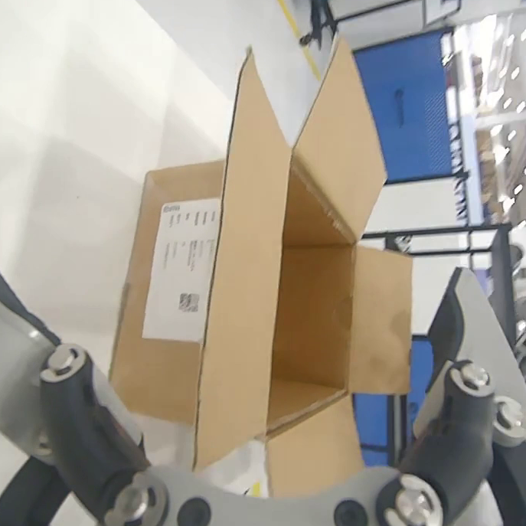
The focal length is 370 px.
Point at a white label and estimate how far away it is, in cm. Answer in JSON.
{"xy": [182, 267], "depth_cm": 32.6}
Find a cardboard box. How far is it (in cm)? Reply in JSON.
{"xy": [312, 301], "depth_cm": 58.0}
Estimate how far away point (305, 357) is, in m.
0.560
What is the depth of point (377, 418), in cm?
301.6
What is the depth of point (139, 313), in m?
0.334
